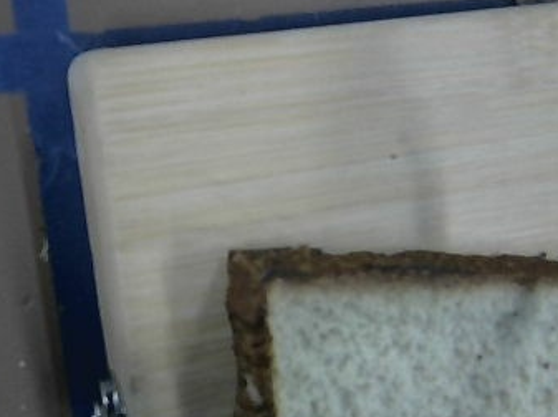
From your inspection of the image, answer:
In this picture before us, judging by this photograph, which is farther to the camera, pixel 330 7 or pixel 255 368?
pixel 330 7

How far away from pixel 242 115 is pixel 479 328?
0.204 feet

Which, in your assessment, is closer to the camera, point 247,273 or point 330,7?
point 247,273

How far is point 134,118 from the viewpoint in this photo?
0.140 meters

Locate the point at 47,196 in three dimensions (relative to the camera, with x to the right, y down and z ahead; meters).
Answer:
(-0.045, -0.002, 0.146)

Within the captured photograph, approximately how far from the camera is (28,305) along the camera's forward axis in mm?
147

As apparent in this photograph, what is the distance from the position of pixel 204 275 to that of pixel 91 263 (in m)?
0.023

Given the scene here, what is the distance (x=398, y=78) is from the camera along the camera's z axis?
0.158 m

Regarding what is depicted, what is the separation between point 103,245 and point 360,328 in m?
0.050

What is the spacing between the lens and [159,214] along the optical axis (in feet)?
0.471

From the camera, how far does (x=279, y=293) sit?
0.138 m

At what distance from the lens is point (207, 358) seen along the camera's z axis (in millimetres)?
149

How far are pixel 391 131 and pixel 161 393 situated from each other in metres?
0.070

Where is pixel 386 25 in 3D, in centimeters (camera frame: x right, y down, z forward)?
(2.1, -3.6, 15.7)

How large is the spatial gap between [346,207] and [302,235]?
0.011 m

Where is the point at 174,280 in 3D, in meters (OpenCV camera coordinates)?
(-0.020, 0.014, 0.146)

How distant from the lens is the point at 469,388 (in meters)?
0.155

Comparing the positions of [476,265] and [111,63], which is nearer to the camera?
[111,63]

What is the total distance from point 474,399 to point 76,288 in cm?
8.2

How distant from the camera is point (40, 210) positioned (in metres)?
0.146

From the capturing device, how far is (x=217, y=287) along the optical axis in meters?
0.149
